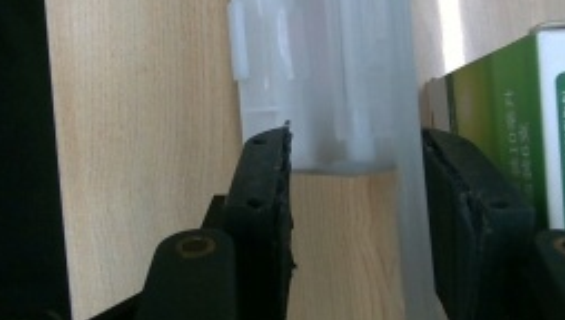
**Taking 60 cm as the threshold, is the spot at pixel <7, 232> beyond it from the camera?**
no

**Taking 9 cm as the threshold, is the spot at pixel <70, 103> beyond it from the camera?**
yes

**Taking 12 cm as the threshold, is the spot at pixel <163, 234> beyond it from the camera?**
yes

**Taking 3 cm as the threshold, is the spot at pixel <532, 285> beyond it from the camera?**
yes

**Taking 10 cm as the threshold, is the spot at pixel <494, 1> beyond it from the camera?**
yes

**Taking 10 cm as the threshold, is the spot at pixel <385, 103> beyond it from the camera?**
no

